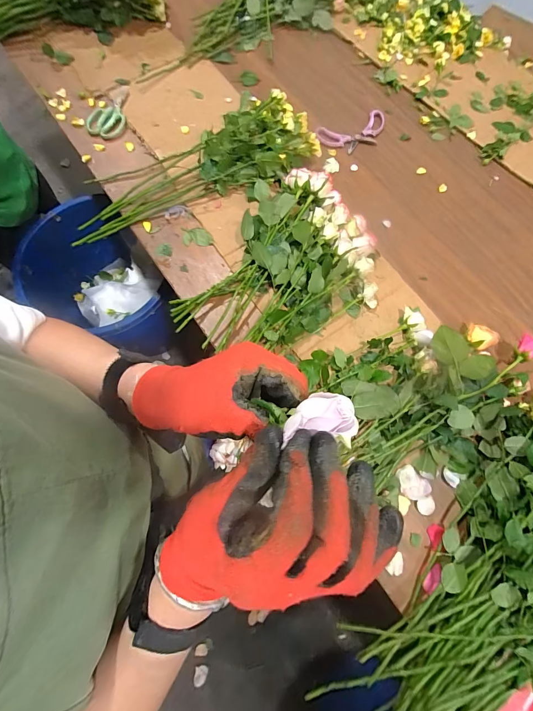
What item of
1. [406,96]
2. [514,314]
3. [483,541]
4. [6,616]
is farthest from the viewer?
[406,96]

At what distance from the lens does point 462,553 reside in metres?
0.563

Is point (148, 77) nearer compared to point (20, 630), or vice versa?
point (20, 630)

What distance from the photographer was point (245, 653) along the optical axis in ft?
3.885

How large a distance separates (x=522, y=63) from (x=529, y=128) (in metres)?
0.234

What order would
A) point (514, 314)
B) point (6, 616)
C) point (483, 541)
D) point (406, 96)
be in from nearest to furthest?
point (6, 616) < point (483, 541) < point (514, 314) < point (406, 96)

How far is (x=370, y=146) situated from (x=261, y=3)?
0.569 m

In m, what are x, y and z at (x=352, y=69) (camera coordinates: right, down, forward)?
(0.246, -0.818, 0.878)

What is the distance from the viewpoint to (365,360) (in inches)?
25.90

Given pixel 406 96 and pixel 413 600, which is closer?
pixel 413 600

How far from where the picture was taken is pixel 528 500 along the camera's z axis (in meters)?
0.537

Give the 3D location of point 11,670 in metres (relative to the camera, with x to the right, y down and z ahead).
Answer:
(-0.139, 0.172, 0.193)

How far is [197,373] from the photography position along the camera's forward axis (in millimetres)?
256

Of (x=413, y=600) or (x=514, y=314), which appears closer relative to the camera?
(x=413, y=600)

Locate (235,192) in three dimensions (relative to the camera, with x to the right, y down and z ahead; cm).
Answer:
(-7.6, -39.9, 77.2)

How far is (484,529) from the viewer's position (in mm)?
559

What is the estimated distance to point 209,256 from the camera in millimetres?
742

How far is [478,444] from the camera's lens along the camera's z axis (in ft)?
2.048

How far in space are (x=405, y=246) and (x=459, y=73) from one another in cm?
57.2

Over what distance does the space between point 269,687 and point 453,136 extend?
1.769 meters

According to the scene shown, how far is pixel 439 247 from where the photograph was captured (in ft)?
2.422

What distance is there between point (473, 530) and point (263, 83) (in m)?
1.171

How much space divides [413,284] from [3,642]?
77.3cm
